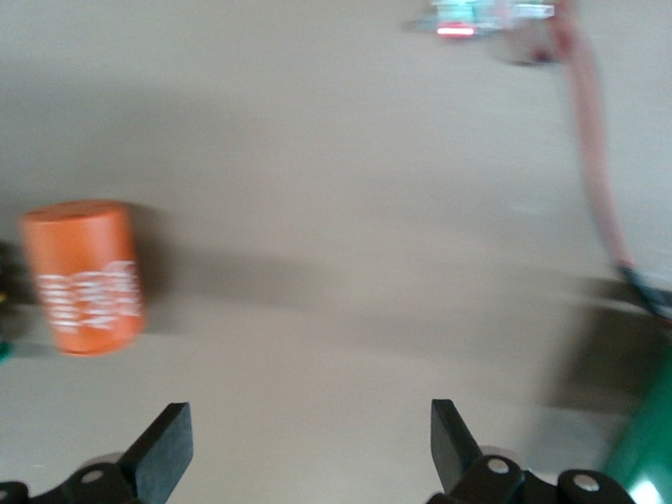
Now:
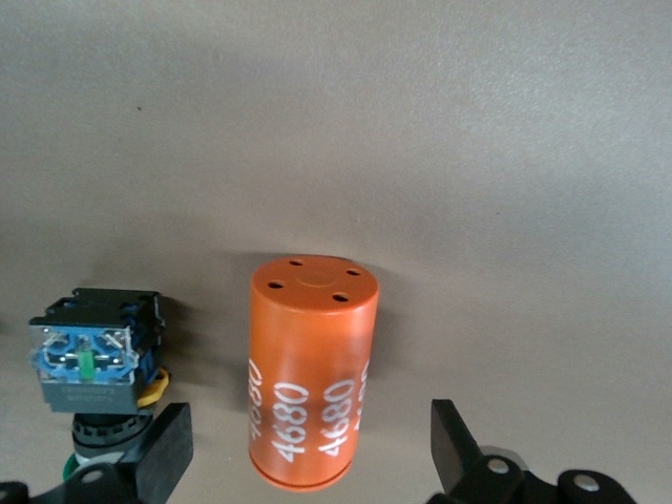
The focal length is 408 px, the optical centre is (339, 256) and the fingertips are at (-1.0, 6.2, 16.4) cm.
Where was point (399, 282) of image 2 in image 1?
[148, 211]
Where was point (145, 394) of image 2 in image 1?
out of view
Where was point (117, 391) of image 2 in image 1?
out of view
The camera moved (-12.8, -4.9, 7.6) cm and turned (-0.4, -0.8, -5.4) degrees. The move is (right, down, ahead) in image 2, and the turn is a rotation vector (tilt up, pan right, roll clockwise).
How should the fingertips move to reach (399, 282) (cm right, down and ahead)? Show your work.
Match in image 1: (148, 211)
Lens distortion: small
Without the rotation = (148, 211) rotated by (0.4, 0.8, 5.4) degrees = (160, 191)
Disparity in x = 160 − 399 = -239 px
Pixels from centre = 160 − 339 = -179 px
Depth = (focal length × move right − pixels from centre × move ahead) ÷ disparity = (408 × (-12.8) − (-179) × 7.6) ÷ (-239) = (-5222.4 − (-1360.4)) ÷ (-239) = -3862 ÷ (-239) = 16.2 cm
Right of the camera = (x − centre x) × depth ÷ focal length = (399 − 339) × 16.2 ÷ 408 = 2.4 cm
Down from the camera = (y − centre y) × depth ÷ focal length = (282 − 256) × 16.2 ÷ 408 = 1.0 cm
Offset = (right, down, depth) − fingertips = (2.4, 1.0, 16.2) − (-1.0, 6.2, 16.4) = (3.4, -5.2, -0.2) cm
Would the fingertips close on that exact spot? no
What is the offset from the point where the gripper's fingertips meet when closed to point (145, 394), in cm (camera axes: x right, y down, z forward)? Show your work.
Match in image 1: out of view, so can't triangulate
Depth ≈ 15.8 cm
Right of the camera = (x − centre x) × depth ÷ focal length = (145 − 339) × 15.8 ÷ 408 = -7.5 cm
Down from the camera = (y − centre y) × depth ÷ focal length = (394 − 256) × 15.8 ÷ 408 = 5.3 cm
Offset = (right, down, depth) − fingertips = (-7.5, 5.3, 15.8) − (-1.0, 6.2, 16.4) = (-6.5, -0.9, -0.6) cm
Would the fingertips close on that exact spot? no
